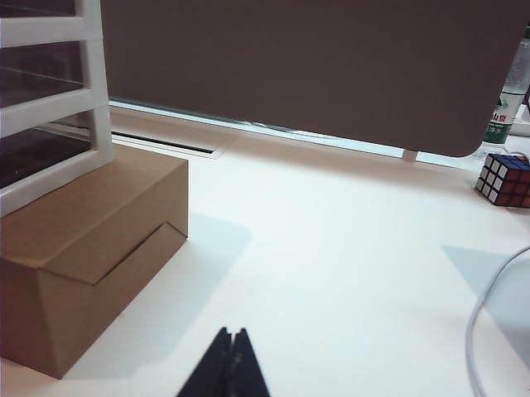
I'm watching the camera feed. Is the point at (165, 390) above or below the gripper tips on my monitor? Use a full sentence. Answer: In the picture, the point at (165, 390) is below the gripper tips.
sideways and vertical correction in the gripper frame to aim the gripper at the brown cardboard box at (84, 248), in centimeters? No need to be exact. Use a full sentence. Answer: In the gripper's frame, pointing the fingers straight at the brown cardboard box at (84, 248) calls for a shift of 11 cm left and 7 cm down.
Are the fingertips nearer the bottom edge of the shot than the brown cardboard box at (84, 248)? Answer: Yes.
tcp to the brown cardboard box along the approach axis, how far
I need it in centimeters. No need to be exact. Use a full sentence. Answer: The approach depth from the fingertips to the brown cardboard box is about 12 cm.
